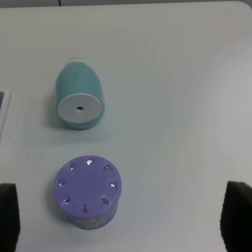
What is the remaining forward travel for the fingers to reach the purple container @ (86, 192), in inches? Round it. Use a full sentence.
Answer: The purple container @ (86, 192) lies ahead of the gripper tips, along the gripper axis, by 8 inches.
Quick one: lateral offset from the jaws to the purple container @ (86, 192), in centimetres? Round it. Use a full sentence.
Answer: Relative to the jaws, the side-to-side position of the purple container @ (86, 192) is 3 centimetres to the left.
